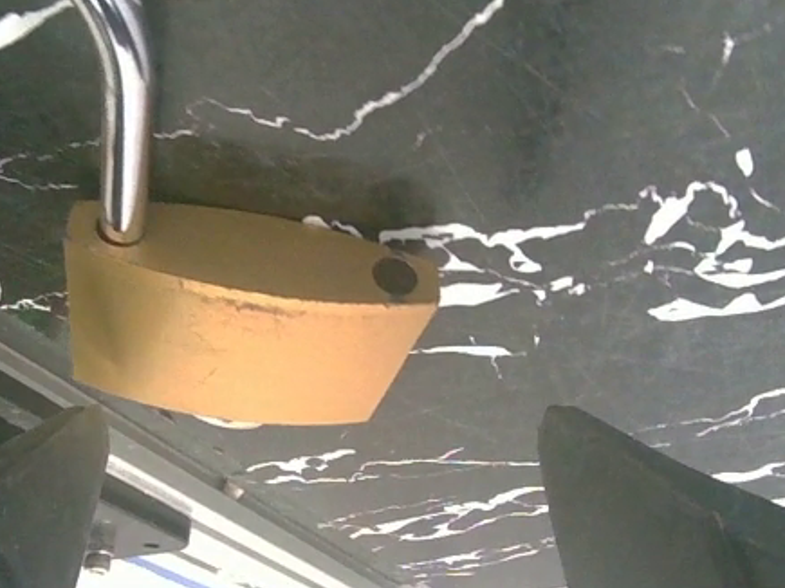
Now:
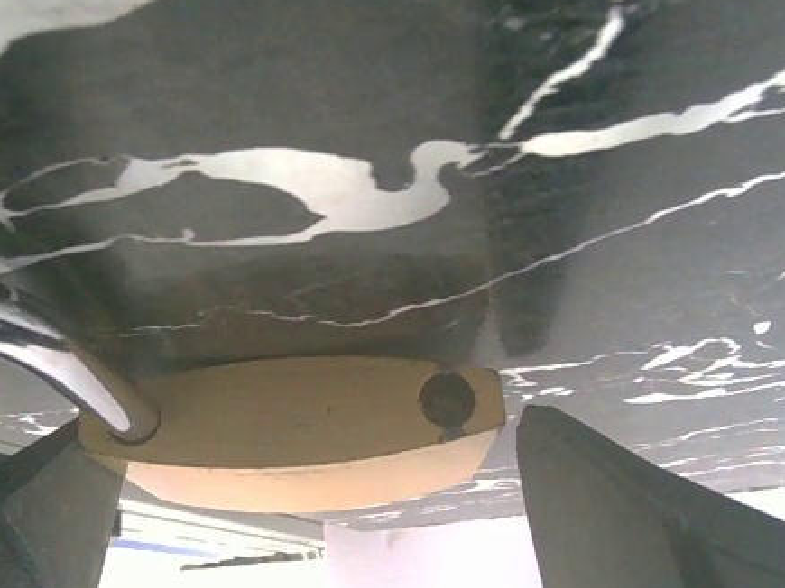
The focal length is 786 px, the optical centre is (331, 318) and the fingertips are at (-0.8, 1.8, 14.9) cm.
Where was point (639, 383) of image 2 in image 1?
[652, 274]
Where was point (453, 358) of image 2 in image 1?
[438, 208]
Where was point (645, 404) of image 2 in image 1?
[676, 324]
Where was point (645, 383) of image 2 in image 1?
[658, 275]
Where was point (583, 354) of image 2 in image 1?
[571, 207]
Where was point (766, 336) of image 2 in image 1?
[757, 181]
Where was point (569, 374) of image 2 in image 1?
[568, 249]
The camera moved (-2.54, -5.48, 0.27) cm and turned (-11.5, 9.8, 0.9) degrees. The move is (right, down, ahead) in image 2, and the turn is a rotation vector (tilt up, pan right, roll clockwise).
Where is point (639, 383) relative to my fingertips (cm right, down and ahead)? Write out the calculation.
Same point in image 1: (652, 274)
Lens distortion: small
Without the rotation = (652, 274) rotated by (11.5, -9.8, -0.9) degrees = (509, 114)
Parallax in y = 114 − 383 = -269 px
Pixels from centre = 114 − 318 = -204 px
Depth = (focal length × move down − pixels from centre × move ahead) / parallax = (786 × (-5.48) − (-204) × 0.27) / (-269) = (-4307.28 − (-55.08)) / (-269) = -4252.2 / (-269) = 15.8 cm
Right of the camera = (x − centre x) × depth / focal length = (639 − 331) × 15.8 / 786 = 6.2 cm
Down from the camera = (y − centre y) × depth / focal length = (383 − 318) × 15.8 / 786 = 1.3 cm
From the fingertips = (right, down, depth) − fingertips = (6.2, 1.3, 15.8) − (-0.8, 1.8, 14.9) = (7.0, -0.5, 0.9) cm
Is that point where the fingertips would close? no
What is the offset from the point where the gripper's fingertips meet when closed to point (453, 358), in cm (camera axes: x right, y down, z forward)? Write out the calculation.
Same point in image 1: (438, 208)
Lens distortion: small
Without the rotation = (438, 208) rotated by (11.5, -9.8, -0.9) degrees = (301, 41)
Parallax in y = 41 − 358 = -317 px
Pixels from centre = 41 − 318 = -277 px
Depth = (focal length × move down − pixels from centre × move ahead) / parallax = (786 × (-5.48) − (-277) × 0.27) / (-317) = (-4307.28 − (-74.79)) / (-317) = -4232.49 / (-317) = 13.4 cm
Right of the camera = (x − centre x) × depth / focal length = (453 − 331) × 13.4 / 786 = 2.1 cm
Down from the camera = (y − centre y) × depth / focal length = (358 − 318) × 13.4 / 786 = 0.7 cm
From the fingertips = (right, down, depth) − fingertips = (2.1, 0.7, 13.4) − (-0.8, 1.8, 14.9) = (2.9, -1.1, -1.5) cm
Is that point where the fingertips would close? no
